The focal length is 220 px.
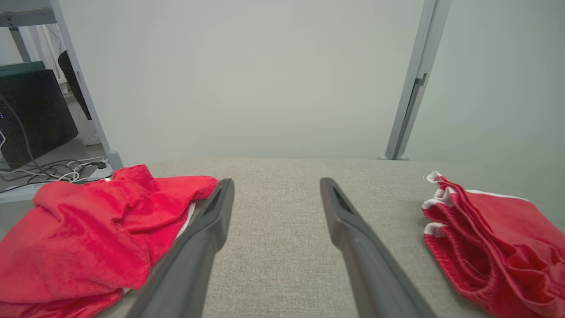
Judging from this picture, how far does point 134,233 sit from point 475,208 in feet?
1.165

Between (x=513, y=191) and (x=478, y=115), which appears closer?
(x=513, y=191)

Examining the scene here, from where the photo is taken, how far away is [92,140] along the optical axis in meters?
1.453

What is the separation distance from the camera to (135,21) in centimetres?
56.7

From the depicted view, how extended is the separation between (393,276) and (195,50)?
708 millimetres

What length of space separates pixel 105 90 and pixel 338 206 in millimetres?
867

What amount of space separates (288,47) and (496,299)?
0.628 meters

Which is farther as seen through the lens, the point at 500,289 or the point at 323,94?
the point at 323,94

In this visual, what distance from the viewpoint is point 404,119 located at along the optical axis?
680 millimetres

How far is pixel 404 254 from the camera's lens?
0.227 metres

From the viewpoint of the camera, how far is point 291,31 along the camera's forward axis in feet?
1.864

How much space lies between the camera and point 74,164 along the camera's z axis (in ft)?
3.869

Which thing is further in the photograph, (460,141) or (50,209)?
(460,141)

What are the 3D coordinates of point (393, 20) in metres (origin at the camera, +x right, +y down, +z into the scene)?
(0.284, -0.383, 0.543)

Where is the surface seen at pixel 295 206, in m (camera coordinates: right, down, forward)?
(0.018, 0.052, 0.298)

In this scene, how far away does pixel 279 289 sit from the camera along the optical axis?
0.197 metres

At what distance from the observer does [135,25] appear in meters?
0.572
